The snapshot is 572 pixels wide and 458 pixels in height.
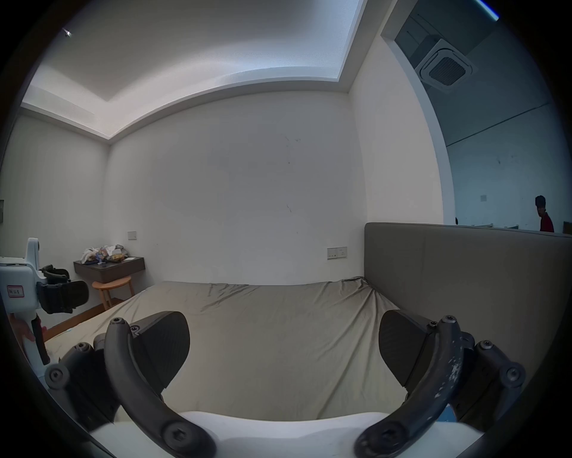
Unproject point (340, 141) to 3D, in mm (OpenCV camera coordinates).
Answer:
(484, -793, 1342)

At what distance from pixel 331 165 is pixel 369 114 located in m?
0.555

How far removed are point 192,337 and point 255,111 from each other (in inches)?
71.06

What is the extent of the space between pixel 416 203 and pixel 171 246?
1.960m

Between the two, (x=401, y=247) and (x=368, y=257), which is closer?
(x=401, y=247)

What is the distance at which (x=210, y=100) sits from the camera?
131.7 centimetres

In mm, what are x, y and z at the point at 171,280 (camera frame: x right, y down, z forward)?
(-1174, 516, 1422)

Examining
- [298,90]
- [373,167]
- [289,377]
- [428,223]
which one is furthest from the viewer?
[298,90]

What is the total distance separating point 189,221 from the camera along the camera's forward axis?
1392mm

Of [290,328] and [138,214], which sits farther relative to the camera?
[138,214]

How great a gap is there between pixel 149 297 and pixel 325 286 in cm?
146.6

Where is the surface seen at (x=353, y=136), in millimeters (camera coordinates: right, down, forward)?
(619, -860, 1336)

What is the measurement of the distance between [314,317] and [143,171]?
2141 mm

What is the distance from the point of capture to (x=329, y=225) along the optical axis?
1.377 metres

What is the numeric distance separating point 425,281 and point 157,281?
2.226 meters

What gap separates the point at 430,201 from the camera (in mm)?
614

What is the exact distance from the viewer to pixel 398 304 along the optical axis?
31.22 inches

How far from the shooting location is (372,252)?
118.9 cm

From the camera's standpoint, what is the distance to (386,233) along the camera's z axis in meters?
0.969

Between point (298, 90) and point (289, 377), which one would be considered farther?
point (298, 90)

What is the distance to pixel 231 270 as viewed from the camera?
1405 mm

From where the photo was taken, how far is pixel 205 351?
571 mm

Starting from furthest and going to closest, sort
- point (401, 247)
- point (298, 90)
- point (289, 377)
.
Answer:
point (298, 90) → point (401, 247) → point (289, 377)
